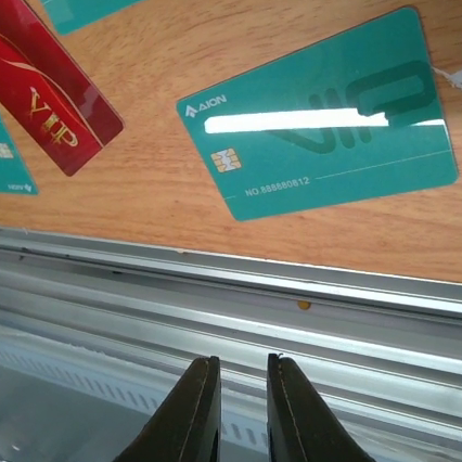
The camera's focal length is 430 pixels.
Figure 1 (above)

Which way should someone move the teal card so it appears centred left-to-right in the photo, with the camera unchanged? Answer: Left.
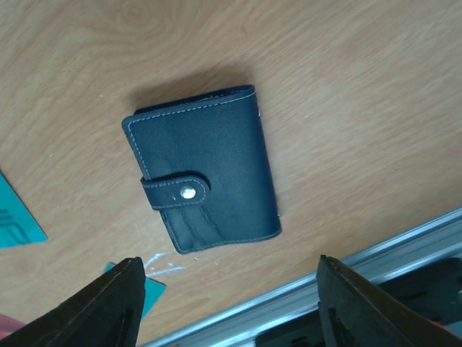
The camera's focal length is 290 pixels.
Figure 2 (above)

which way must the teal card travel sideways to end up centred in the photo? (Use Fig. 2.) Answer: Right.
